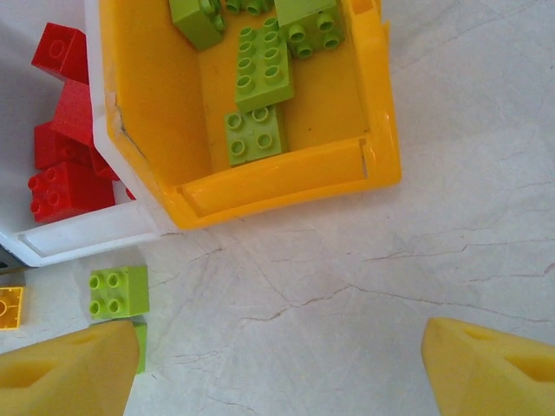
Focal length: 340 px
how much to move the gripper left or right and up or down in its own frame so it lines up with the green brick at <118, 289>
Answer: left: 4.0 inches, then down: 2.7 inches
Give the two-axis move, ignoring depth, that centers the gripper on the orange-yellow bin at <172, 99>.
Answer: left: 2.3 inches, then up: 1.7 inches
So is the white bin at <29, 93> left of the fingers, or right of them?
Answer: left
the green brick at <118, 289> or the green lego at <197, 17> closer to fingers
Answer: the green brick
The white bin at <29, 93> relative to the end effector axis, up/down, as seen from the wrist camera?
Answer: up: 1.6 inches
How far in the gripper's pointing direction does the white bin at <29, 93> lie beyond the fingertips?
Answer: 7.3 inches
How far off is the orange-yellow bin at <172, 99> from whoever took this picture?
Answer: 7.5 inches
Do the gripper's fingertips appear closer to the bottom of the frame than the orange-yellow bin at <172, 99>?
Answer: yes
